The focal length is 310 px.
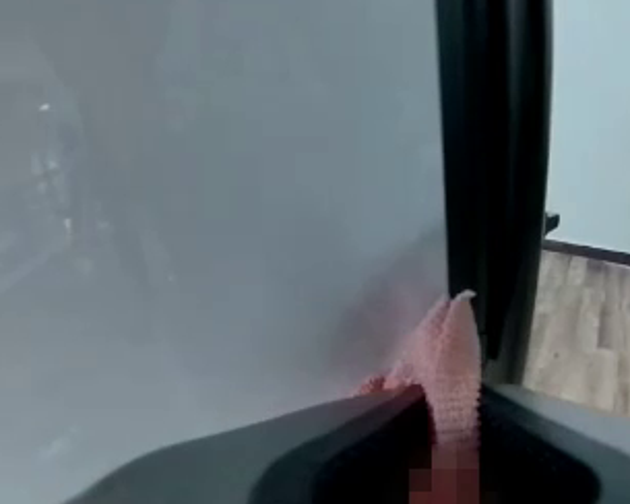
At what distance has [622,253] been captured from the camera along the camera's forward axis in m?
1.039

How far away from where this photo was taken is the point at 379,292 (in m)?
0.108

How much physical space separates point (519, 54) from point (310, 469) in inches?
4.44

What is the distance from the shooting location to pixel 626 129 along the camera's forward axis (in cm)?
84.0

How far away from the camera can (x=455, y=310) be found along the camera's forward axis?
0.102 m

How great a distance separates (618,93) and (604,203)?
0.534m

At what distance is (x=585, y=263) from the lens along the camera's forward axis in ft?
3.766

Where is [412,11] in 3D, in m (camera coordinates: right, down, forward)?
(0.026, -0.079, 0.083)

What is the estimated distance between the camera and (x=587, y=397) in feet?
2.267

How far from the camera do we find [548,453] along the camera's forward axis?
51mm

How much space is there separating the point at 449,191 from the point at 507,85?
3.6 cm

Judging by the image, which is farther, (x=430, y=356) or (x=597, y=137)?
(x=597, y=137)

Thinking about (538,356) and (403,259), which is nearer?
(403,259)

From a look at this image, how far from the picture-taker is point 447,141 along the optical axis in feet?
0.261

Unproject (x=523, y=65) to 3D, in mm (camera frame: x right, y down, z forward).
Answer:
(54, -53, 65)

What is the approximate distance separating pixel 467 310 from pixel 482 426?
0.040 metres

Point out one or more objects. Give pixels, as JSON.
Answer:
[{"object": "board", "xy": [139, 102]}]

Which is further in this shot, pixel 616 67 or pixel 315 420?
pixel 616 67
